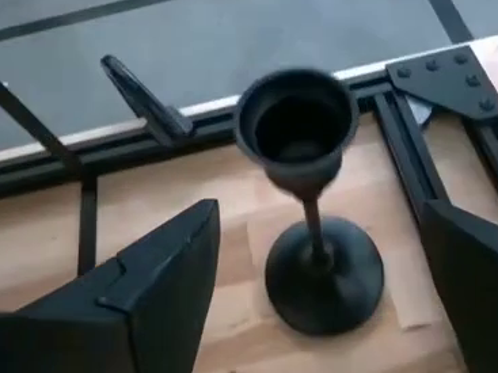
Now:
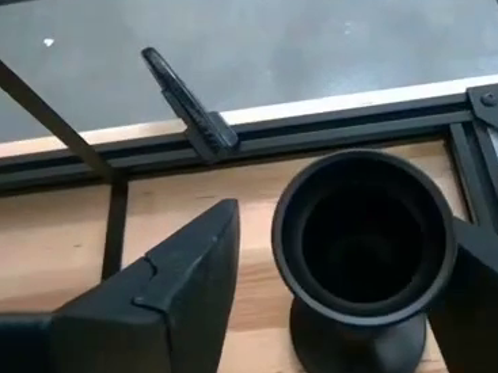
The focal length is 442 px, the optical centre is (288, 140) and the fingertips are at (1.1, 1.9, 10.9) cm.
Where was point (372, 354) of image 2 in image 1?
[334, 287]
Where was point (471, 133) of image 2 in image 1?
[392, 101]
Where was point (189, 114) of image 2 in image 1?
[148, 109]
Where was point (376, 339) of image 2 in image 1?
[335, 274]
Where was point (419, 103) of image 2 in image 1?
[348, 81]
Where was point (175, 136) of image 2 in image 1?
[137, 130]
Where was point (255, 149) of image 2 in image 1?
[209, 134]
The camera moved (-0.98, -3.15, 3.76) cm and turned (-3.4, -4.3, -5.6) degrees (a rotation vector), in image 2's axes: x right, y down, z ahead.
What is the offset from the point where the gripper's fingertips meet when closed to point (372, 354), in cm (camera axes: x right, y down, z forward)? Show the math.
Match in image 1: (334, 287)
Lens distortion: small
Without the rotation = (334, 287) rotated by (3.4, 4.3, 5.6) degrees = (353, 265)
Disparity in y = 265 - 354 = -89 px
Pixels from centre = 265 - 140 = 125 px
Depth = (focal length * move down - pixels from centre * move ahead) / disparity = (442 * (-3.15) - 125 * 3.76) / (-89) = (-1392.3 - 470) / (-89) = -1862.3 / (-89) = 20.9 cm
Right of the camera = (x - centre x) * depth / focal length = (372 - 288) * 20.9 / 442 = 4.0 cm
Down from the camera = (y - centre y) * depth / focal length = (354 - 140) * 20.9 / 442 = 10.1 cm
Offset = (right, down, depth) - fingertips = (4.0, 10.1, 20.9) - (1.1, 1.9, 10.9) = (2.9, 8.2, 10.0) cm
Would the fingertips close on that exact spot? no
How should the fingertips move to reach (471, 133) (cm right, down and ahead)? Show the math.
Match in image 1: (392, 101)
Lens distortion: small
Without the rotation = (392, 101) rotated by (3.4, 4.3, 5.6) degrees = (433, 86)
Disparity in y = 86 - 133 = -47 px
Pixels from centre = 86 - 140 = -54 px
Depth = (focal length * move down - pixels from centre * move ahead) / disparity = (442 * (-3.15) - (-54) * 3.76) / (-47) = (-1392.3 - (-203.04)) / (-47) = -1189.26 / (-47) = 25.3 cm
Right of the camera = (x - centre x) * depth / focal length = (471 - 288) * 25.3 / 442 = 10.5 cm
Down from the camera = (y - centre y) * depth / focal length = (133 - 140) * 25.3 / 442 = -0.4 cm
Offset = (right, down, depth) - fingertips = (10.5, -0.4, 25.3) - (1.1, 1.9, 10.9) = (9.4, -2.3, 14.4) cm
Would the fingertips close on that exact spot? no
